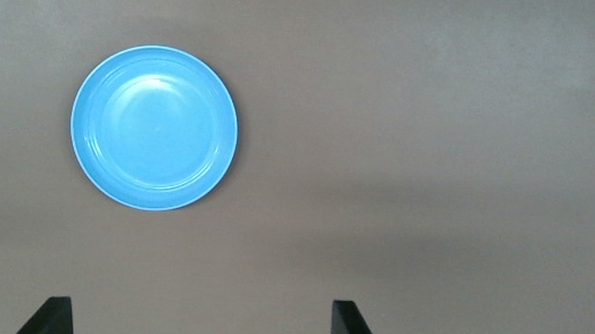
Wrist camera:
Side to side, the width of the light-blue plate near (155, 118) is about 7.9 inches.
The picture puts the light-blue plate near (155, 118) at a depth of 21.3 inches.
